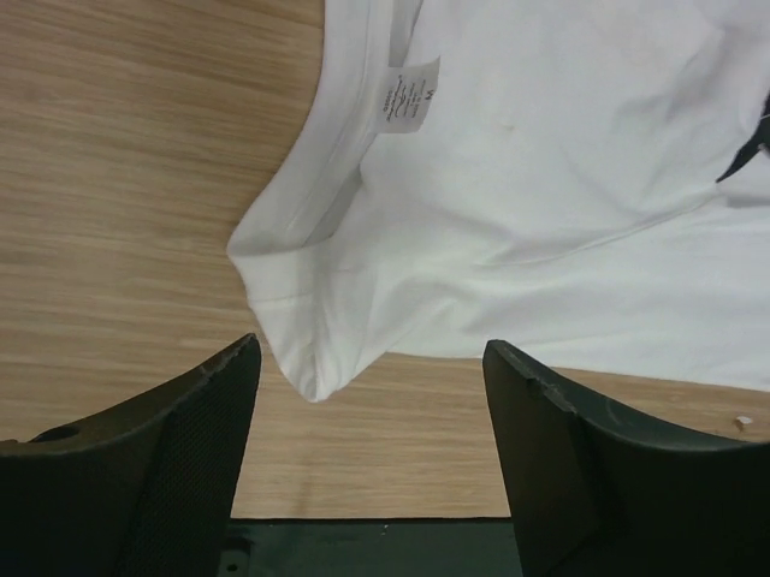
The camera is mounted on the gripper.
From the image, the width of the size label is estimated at 0.022 m.
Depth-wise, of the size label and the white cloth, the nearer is the size label.
